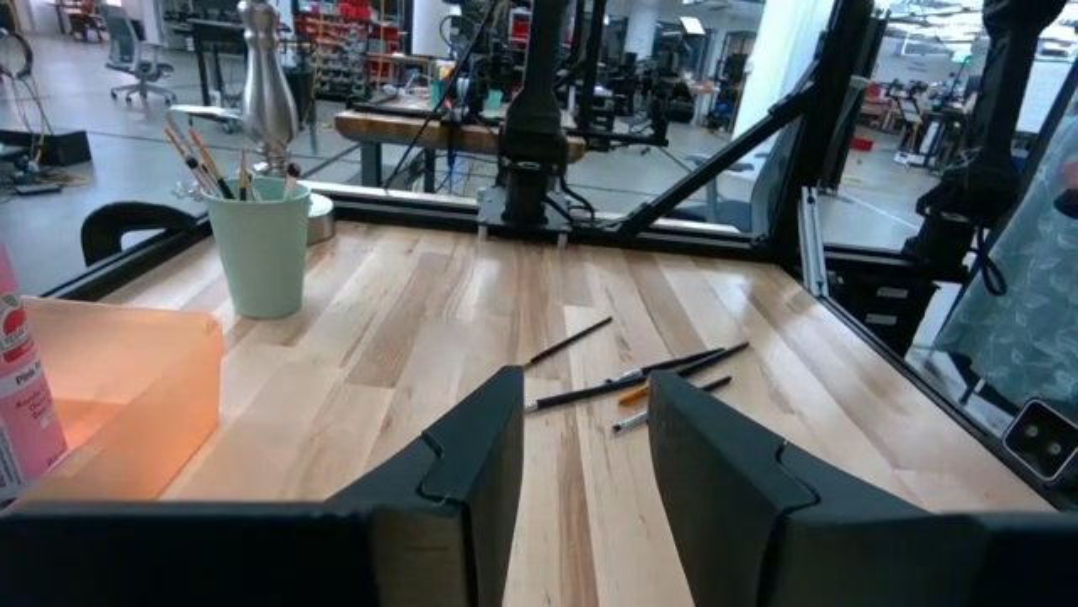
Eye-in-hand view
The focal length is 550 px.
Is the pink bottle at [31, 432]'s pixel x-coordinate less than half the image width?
Yes
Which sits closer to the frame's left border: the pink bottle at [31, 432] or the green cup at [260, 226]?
The pink bottle
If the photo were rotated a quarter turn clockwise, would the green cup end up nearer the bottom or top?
Top
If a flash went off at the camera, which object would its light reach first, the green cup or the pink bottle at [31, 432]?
The pink bottle
